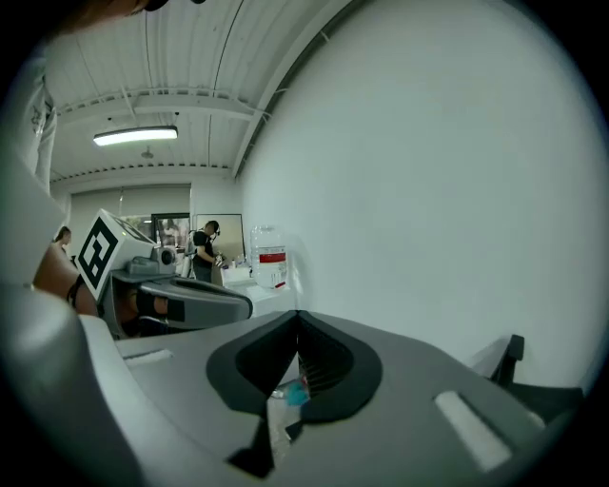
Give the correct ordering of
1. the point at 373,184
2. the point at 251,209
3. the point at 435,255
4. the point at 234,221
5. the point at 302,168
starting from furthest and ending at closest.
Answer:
the point at 234,221 > the point at 251,209 > the point at 302,168 > the point at 373,184 > the point at 435,255

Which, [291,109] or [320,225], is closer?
[320,225]

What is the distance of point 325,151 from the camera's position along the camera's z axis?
0.759 m

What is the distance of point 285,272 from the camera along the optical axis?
1.045 m

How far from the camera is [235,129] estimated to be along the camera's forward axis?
1840mm

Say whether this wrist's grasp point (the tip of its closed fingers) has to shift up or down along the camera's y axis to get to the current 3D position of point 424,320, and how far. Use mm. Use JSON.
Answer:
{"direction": "down", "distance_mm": 231}

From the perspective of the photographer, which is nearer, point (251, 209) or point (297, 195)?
point (297, 195)

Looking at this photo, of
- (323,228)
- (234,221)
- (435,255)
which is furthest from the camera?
(234,221)

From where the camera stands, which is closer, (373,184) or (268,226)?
(373,184)

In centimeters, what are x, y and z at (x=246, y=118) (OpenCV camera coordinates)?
(-73.6, -158.0, 144.9)

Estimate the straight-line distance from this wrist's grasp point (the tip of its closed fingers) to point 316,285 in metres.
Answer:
0.845

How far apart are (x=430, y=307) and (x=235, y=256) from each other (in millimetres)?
3149

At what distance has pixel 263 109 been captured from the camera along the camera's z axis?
4.374 feet

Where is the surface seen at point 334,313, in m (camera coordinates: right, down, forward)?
(0.177, 0.425, 0.776)

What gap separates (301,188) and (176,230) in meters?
3.464

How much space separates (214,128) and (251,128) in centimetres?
69.7

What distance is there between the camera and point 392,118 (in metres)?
0.421

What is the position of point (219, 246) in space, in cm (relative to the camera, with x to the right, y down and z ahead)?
(-178.8, 13.0, 277.9)

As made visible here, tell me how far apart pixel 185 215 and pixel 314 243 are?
353.8 cm

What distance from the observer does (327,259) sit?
812 millimetres

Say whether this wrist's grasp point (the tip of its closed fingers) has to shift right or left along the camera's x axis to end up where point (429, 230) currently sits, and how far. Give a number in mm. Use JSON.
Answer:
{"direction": "right", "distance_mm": 419}

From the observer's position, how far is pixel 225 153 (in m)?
2.447

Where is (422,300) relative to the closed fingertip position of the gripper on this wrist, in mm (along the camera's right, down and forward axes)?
(422, 156, 294)

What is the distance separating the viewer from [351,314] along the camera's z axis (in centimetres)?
67.4

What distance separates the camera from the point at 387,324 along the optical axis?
0.508 metres

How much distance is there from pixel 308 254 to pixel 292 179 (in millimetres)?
605

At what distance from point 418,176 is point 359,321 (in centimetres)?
67.5
